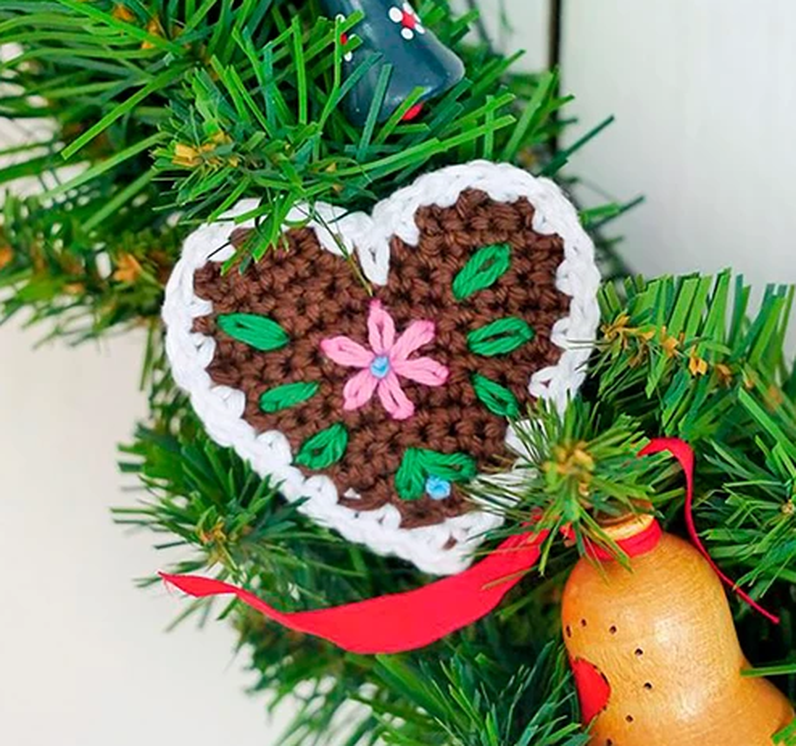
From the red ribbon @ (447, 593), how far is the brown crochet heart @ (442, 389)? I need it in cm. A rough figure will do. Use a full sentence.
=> The brown crochet heart @ (442, 389) lies at a distance from the red ribbon @ (447, 593) of about 4 centimeters.
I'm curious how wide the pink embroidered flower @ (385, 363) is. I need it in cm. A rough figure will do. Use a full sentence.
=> The width of the pink embroidered flower @ (385, 363) is 2 centimeters.
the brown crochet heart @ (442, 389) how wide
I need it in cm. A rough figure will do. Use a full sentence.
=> Side to side, the width of the brown crochet heart @ (442, 389) is about 7 centimeters.
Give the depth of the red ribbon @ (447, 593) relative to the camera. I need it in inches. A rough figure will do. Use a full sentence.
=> The red ribbon @ (447, 593) lies at roughly 14 inches from the camera.
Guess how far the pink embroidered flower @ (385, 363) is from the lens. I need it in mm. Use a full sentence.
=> The pink embroidered flower @ (385, 363) is at a depth of 346 millimeters.
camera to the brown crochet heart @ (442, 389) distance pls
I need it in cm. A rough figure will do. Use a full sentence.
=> The camera sees the brown crochet heart @ (442, 389) at a depth of 35 centimeters.
